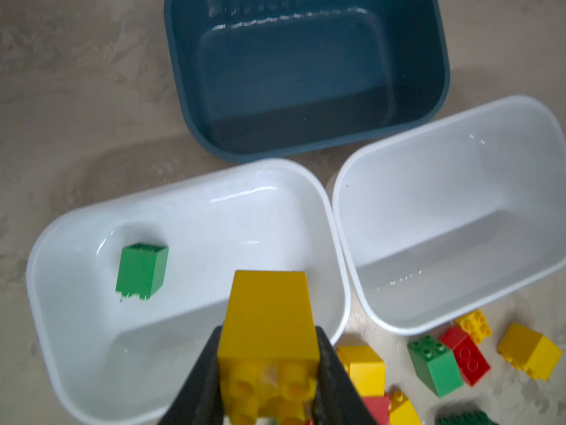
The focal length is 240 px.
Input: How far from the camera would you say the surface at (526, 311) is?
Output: About 319 millimetres
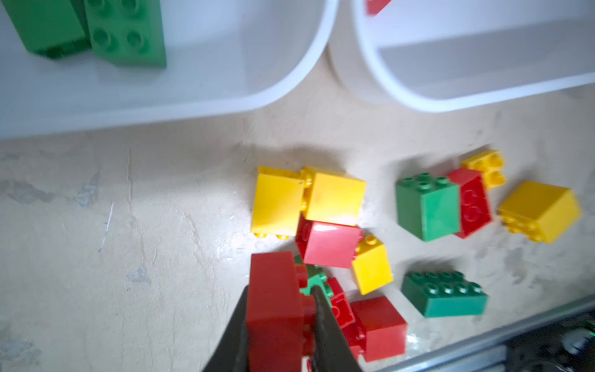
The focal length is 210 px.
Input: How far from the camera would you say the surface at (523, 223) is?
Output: About 192 millimetres
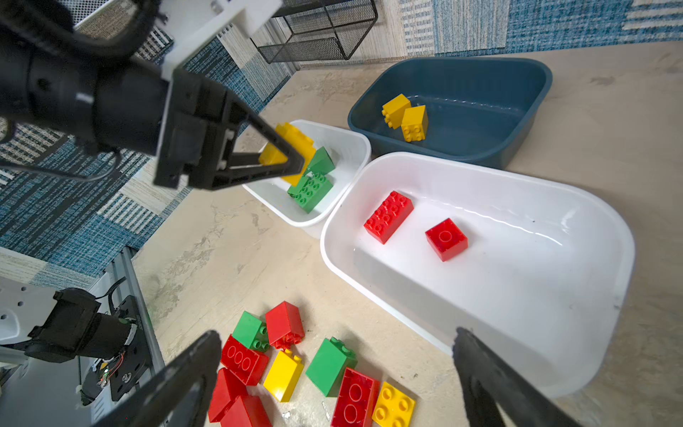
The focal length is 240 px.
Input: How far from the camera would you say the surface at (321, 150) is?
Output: About 439 millimetres
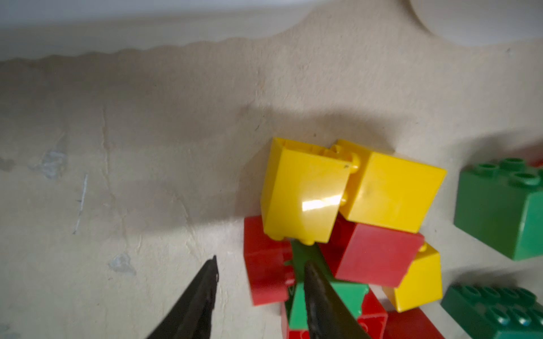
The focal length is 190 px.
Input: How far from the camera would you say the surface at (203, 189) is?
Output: About 116 millimetres
